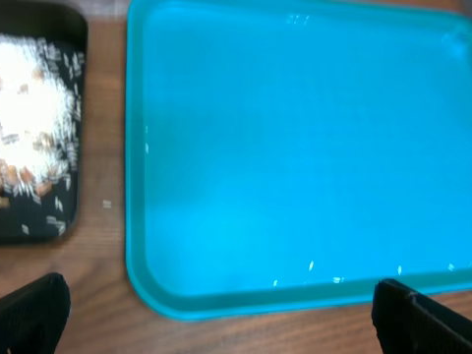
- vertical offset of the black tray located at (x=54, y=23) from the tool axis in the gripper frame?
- up: 72 mm
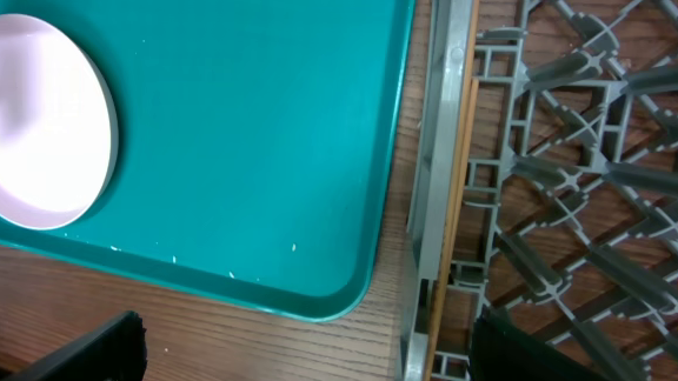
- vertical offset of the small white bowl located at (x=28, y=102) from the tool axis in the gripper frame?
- up: 3 mm
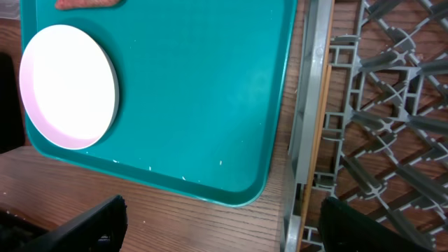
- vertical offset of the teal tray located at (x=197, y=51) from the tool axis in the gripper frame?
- up: 35 mm
